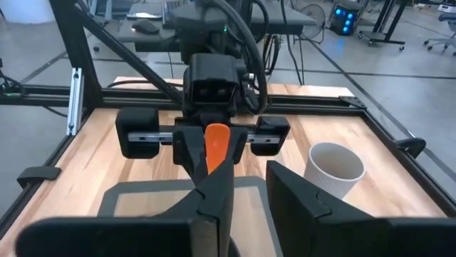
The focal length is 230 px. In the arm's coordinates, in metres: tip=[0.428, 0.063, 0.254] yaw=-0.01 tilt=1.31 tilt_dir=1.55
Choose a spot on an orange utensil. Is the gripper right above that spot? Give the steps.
Orange utensil: at (217, 133)
Spot straight below the gripper: below the image
Error right in the image ≈ -0.018 m
Error up in the image ≈ 0.097 m
Image right, in the arm's axes = (cos(yaw), sin(yaw)) = (cos(-0.01), sin(-0.01)) = (1.000, -0.010)
Image up, in the arm's axes = (-sin(yaw), cos(yaw)) = (0.010, 1.000)
Move = error right × image right + error up × image up = -0.018 × (1.000, -0.010) + 0.097 × (0.010, 1.000) = (-0.017, 0.097) m
Target = tip + move = (0.428, 0.063) + (-0.017, 0.097) = (0.411, 0.160) m
Distance to move = √((-0.017)² + 0.097²) = 0.098 m
Lined up (within 0.02 m)? 0.098 ≥ 0.02, so no
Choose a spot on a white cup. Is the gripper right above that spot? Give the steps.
White cup: at (344, 165)
Spot straight below the gripper: below the image
Error right in the image ≈ 0.186 m
Error up in the image ≈ 0.189 m
Image right, in the arm's axes = (cos(yaw), sin(yaw)) = (cos(-0.01), sin(-0.01)) = (1.000, -0.010)
Image up, in the arm's axes = (-sin(yaw), cos(yaw)) = (0.010, 1.000)
Move = error right × image right + error up × image up = 0.186 × (1.000, -0.010) + 0.189 × (0.010, 1.000) = (0.188, 0.187) m
Target = tip + move = (0.428, 0.063) + (0.188, 0.187) = (0.616, 0.250) m
Distance to move = √(0.188² + 0.187²) = 0.265 m
Lined up (within 0.02 m)? 0.265 ≥ 0.02, so no
